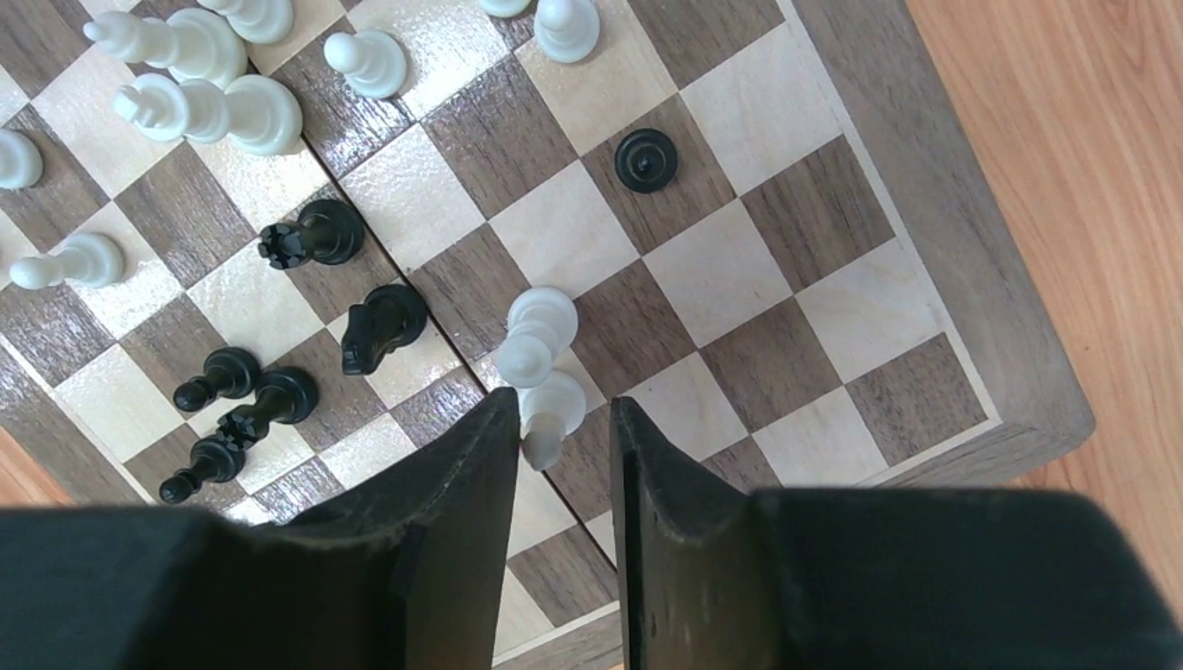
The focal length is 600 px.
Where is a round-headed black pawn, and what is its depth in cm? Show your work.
Location: (646, 152)
Edge pixels: (646, 129), (646, 193)
Span in pixels = 193 - 129 = 64 px
Actual span: about 1.6 cm
Depth = focal length * actual span / span in pixels = 600 * 1.6 / 64 = 15.0 cm
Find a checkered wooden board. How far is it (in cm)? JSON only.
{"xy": [766, 327], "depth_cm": 16.5}
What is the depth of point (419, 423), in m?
0.18
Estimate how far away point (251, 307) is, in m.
0.17
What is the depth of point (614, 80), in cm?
14.9
